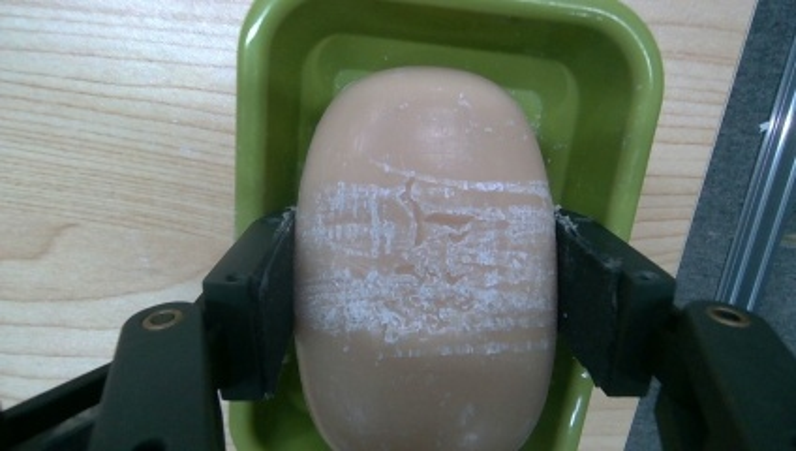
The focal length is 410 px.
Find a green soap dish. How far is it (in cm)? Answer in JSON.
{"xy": [567, 51], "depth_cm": 10.3}
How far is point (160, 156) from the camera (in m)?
0.124
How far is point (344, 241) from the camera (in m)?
0.075
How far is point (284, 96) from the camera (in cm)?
10.0
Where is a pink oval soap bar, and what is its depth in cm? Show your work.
Pixel: (427, 226)
Opposite edges: (297, 259), (552, 259)
Apparent size = 552 − 297 = 255 px
True size ≈ 4.9 cm
Depth = focal length × true size ÷ apparent size = 410 × 4.9 ÷ 255 = 7.9 cm
